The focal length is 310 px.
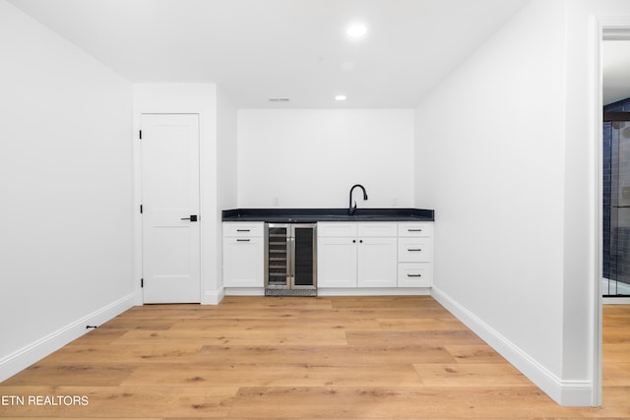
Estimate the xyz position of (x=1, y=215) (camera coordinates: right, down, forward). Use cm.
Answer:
(-200, 4, 196)

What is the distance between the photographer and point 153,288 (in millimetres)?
3396

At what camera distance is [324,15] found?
2.12m

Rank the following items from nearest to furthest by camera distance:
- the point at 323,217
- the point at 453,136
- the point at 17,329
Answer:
the point at 17,329 → the point at 453,136 → the point at 323,217

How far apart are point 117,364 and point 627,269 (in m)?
5.15

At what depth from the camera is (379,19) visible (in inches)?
85.3

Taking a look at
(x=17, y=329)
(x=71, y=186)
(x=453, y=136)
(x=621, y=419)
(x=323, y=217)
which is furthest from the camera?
(x=323, y=217)

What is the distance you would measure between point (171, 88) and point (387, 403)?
3.53 m

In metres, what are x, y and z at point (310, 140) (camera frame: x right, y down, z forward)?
(-0.06, -1.00, 4.37)

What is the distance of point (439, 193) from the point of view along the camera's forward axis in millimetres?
3486

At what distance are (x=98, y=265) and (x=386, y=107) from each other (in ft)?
12.7

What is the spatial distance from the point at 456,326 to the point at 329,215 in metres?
2.08

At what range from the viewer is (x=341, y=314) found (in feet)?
10.3

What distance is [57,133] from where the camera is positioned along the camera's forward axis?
2377 mm

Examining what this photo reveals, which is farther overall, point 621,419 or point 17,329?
point 17,329

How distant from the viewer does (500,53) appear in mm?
2277

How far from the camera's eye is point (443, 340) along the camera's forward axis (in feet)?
8.25

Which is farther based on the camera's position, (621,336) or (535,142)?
(621,336)

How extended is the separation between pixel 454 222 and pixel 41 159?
11.7ft

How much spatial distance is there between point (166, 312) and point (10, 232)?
1.57 metres

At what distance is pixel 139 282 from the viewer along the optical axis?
3371 mm

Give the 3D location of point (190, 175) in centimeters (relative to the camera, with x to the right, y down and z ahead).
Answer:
(-137, -38, 338)

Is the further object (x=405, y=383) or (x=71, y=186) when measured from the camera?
(x=71, y=186)
